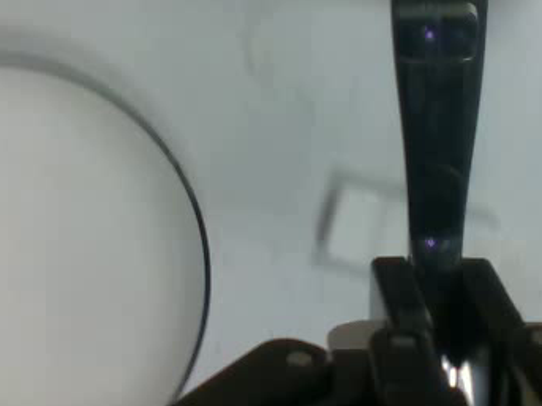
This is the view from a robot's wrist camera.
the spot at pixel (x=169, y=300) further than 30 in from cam no
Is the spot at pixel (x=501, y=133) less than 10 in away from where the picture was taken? no
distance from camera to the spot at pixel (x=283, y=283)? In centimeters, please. 41.3 cm
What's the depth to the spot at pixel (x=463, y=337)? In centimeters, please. 17.2 cm
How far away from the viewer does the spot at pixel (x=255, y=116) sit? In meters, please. 0.411 m
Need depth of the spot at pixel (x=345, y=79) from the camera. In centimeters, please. 40.9 cm
